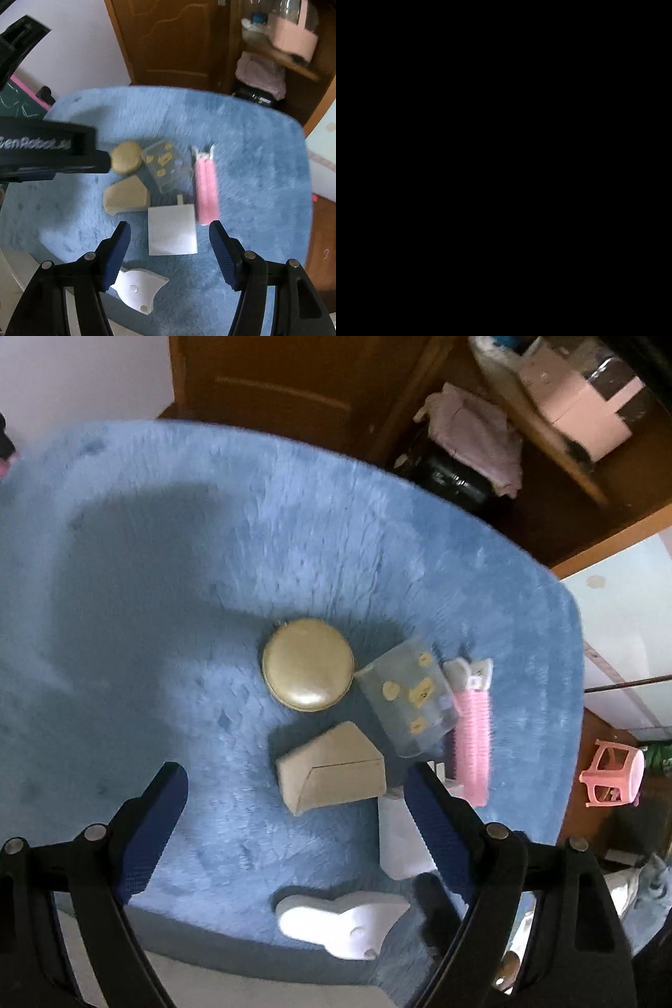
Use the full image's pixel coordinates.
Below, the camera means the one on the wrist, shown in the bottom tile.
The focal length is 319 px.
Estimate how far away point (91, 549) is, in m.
0.18
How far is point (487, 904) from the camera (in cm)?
4.6
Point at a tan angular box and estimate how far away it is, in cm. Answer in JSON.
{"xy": [333, 775], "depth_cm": 16.7}
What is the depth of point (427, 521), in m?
0.22
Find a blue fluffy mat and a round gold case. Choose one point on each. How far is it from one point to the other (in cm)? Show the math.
Blue fluffy mat: at (85, 646), depth: about 17.6 cm
Round gold case: at (307, 665), depth: about 18.0 cm
Difference in the image plane: about 14.5 cm
Depth difference = 18.0 - 17.6 = 0.4 cm
Straight-line distance = sqrt(difference in the image plane^2 + depth difference^2) = sqrt(14.5^2 + 0.4^2) = 14.5 cm
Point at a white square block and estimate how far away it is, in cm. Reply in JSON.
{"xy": [401, 833], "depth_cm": 16.5}
